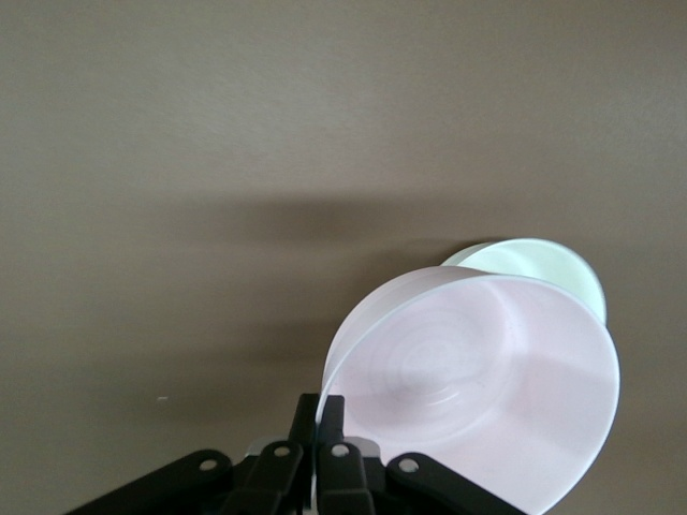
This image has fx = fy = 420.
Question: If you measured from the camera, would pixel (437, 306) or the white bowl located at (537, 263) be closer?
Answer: pixel (437, 306)

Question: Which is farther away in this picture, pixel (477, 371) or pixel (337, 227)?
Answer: pixel (337, 227)

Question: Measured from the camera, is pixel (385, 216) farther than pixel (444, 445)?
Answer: yes

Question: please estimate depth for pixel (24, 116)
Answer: 9.6 inches

